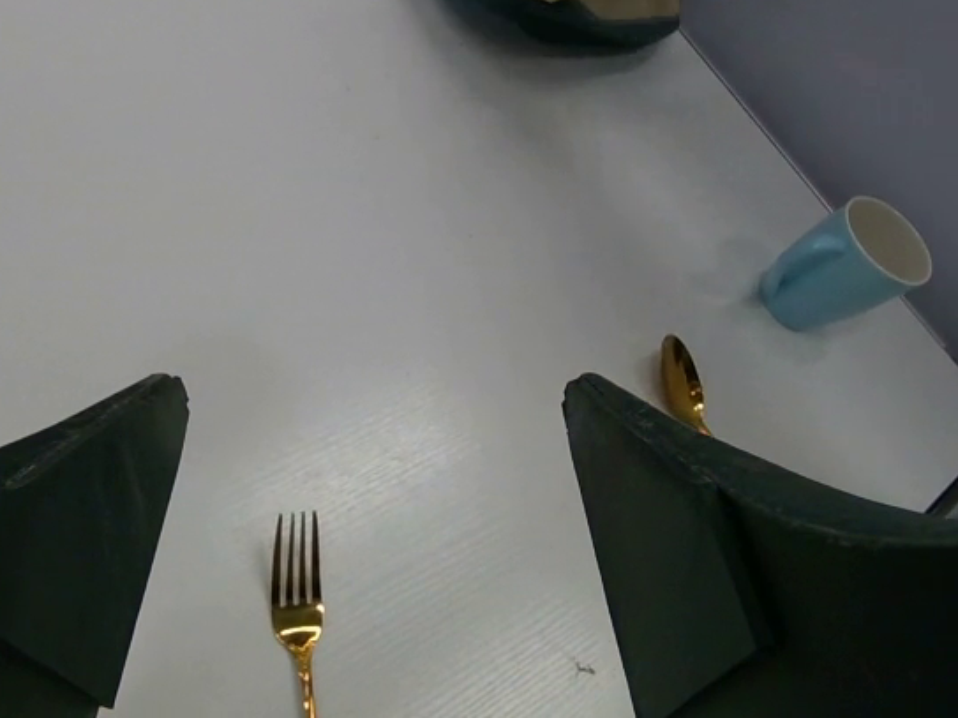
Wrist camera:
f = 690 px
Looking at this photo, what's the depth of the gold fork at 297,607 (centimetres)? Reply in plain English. The gold fork at 297,607 appears at a camera distance of 34.7 centimetres.
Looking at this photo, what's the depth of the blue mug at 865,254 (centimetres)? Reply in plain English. The blue mug at 865,254 appears at a camera distance of 50.2 centimetres.
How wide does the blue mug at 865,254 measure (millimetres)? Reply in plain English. To fit around the blue mug at 865,254, the fingers should spread 76 millimetres.
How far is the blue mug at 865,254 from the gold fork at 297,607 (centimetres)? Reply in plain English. The blue mug at 865,254 and the gold fork at 297,607 are 46.3 centimetres apart.
